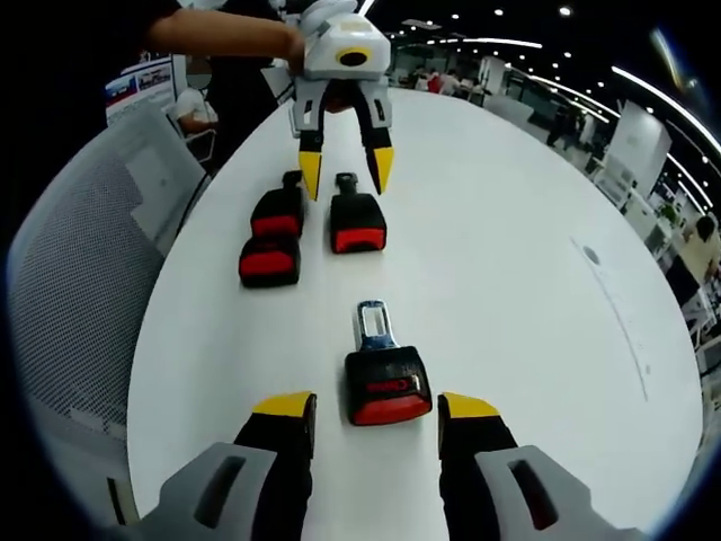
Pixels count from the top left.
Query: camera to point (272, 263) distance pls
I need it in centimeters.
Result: about 18.4 centimeters
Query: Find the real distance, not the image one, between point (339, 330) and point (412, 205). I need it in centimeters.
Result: about 18.7 centimeters
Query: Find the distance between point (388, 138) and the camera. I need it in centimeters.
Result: about 21.0 centimeters
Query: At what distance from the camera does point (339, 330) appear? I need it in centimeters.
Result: about 17.9 centimeters
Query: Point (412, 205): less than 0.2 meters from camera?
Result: no
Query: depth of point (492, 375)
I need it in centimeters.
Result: about 16.0 centimeters
